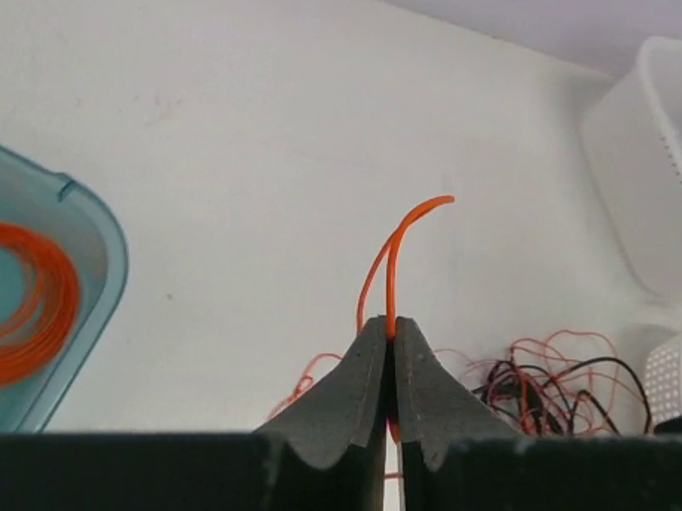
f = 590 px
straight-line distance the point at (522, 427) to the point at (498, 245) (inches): 8.4
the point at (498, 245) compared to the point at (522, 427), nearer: point at (522, 427)
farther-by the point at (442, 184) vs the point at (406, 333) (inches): 22.1
